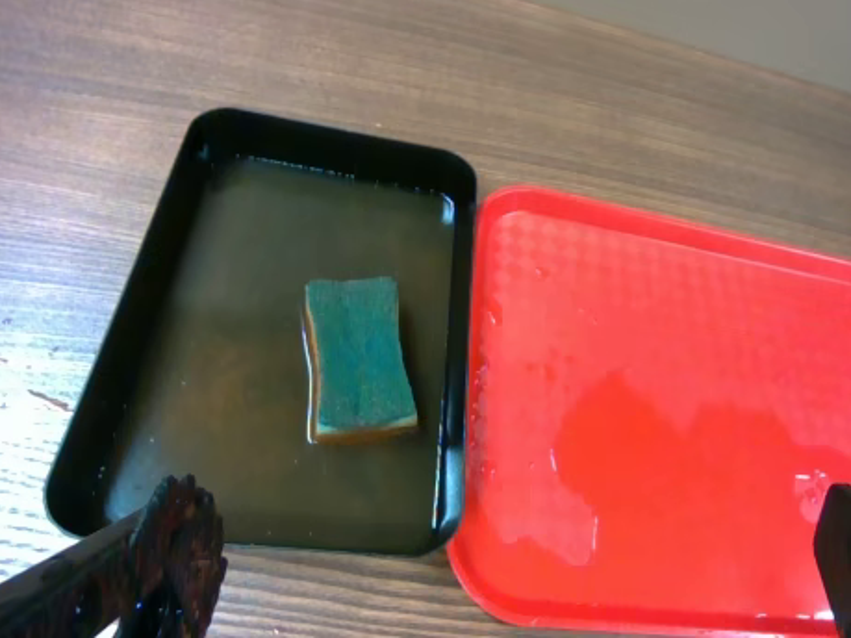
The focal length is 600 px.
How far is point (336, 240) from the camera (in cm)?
40.2
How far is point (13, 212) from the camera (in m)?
0.353
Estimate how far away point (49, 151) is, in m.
0.379
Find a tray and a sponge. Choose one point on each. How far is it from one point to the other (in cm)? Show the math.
Tray: at (164, 305), depth ~ 34.8 cm
Sponge: at (358, 357), depth ~ 33.8 cm
Gap across the image ~ 12.0 cm
Depth gap = 34.8 - 33.8 = 1.0 cm
Distance = sqrt(gap across the image**2 + depth gap**2) = sqrt(12.0**2 + 1.0**2) = 12.0 cm
